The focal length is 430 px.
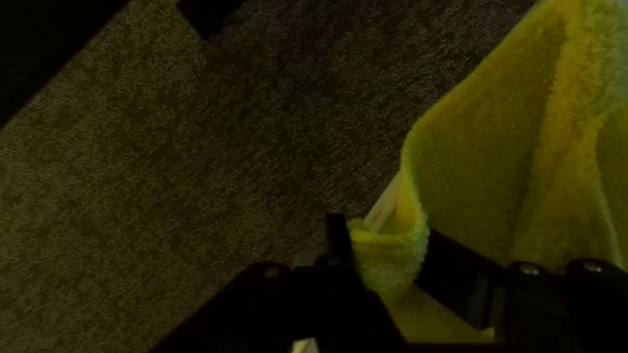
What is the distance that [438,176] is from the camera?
0.491ft

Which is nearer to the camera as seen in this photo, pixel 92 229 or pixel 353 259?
pixel 353 259

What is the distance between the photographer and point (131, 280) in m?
1.00

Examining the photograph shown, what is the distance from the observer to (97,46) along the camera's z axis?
32.88 inches

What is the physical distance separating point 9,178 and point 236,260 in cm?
52.8

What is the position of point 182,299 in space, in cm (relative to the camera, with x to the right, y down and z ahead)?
(-32.1, 30.0, 102.3)

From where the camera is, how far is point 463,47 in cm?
83.4

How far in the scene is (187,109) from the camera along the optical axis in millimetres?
876

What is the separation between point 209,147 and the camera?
0.90 meters

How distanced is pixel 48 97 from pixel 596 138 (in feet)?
3.20

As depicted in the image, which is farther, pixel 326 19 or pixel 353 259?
pixel 326 19

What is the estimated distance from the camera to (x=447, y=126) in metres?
0.15

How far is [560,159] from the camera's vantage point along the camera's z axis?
146 mm

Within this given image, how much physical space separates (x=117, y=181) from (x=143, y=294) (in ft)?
0.95

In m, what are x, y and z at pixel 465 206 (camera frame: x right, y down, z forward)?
(0.053, 0.011, 0.152)

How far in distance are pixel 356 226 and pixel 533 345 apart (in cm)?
7.6

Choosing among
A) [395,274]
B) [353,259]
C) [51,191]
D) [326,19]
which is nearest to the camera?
[353,259]

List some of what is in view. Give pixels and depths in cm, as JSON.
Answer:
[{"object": "yellow cloth", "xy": [481, 169], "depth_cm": 14.8}]
